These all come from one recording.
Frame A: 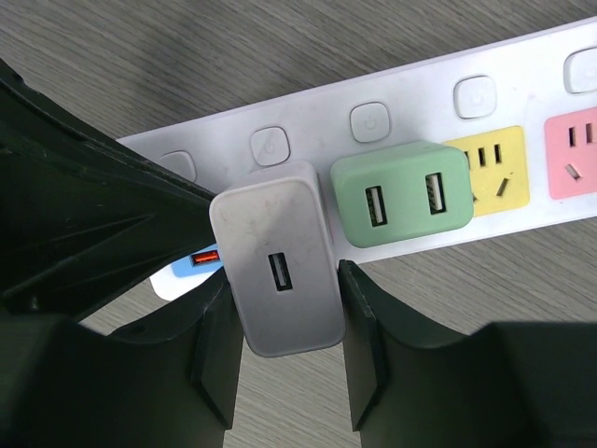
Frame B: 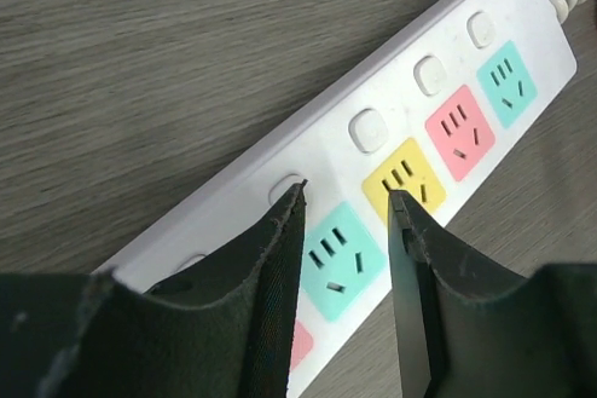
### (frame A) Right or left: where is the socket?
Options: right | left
right

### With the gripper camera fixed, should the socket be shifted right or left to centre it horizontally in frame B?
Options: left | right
left

